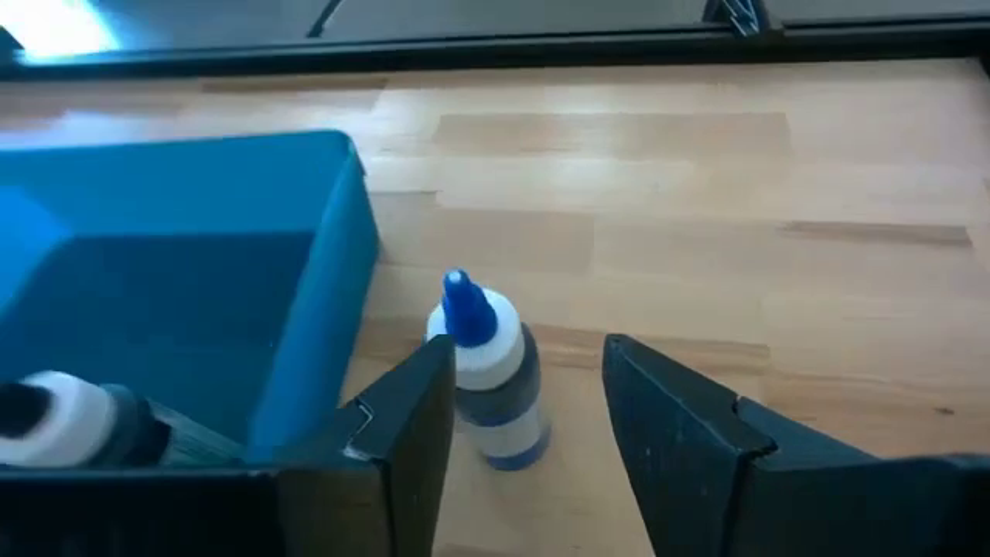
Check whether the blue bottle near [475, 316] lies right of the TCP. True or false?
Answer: false
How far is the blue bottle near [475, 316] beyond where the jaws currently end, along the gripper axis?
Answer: ~3.1cm
